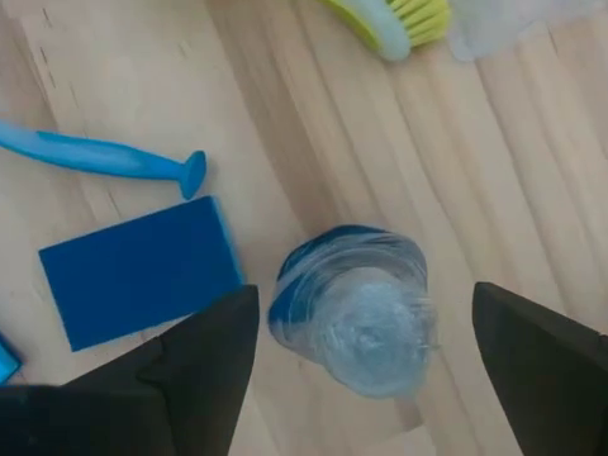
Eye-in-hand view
(1) Which one is more in the foreground, the surface at (389, 386) or the surface at (112, 143)?
Solution: The surface at (389, 386)
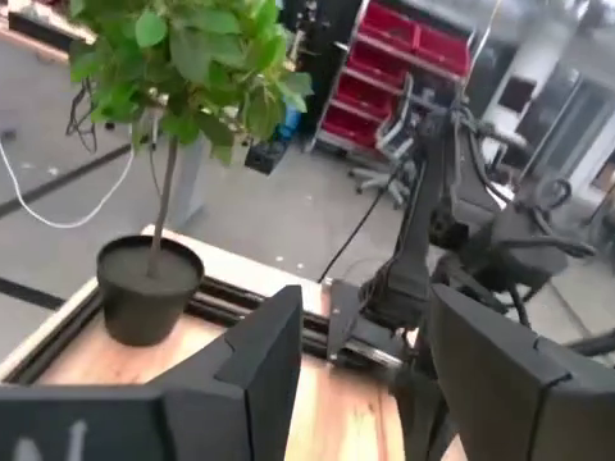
(2) Which one is more in the foreground, the surface at (509, 418) or the surface at (124, 161)?
Solution: The surface at (509, 418)
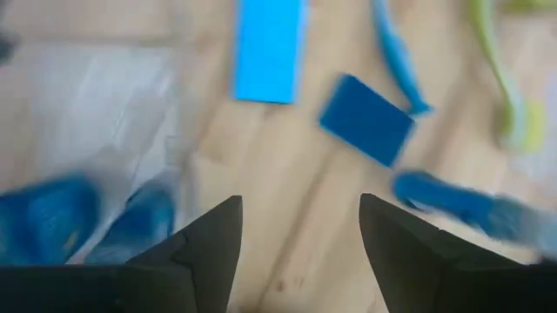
(3) Which one is more in the foreground, the surface at (450, 104) or the surface at (90, 189)?
Solution: The surface at (90, 189)
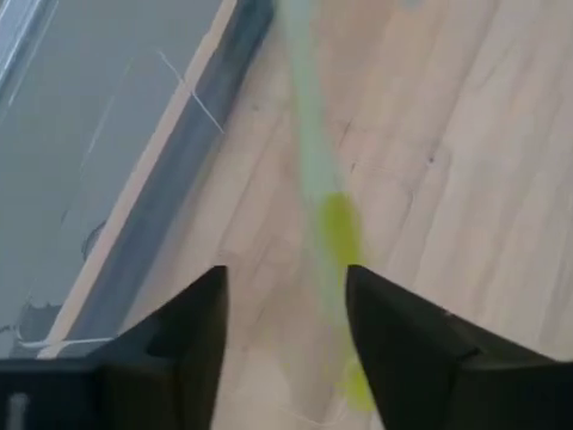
(4) Which one is more in the foreground, the surface at (423, 320) or the surface at (463, 36)?
Solution: The surface at (423, 320)
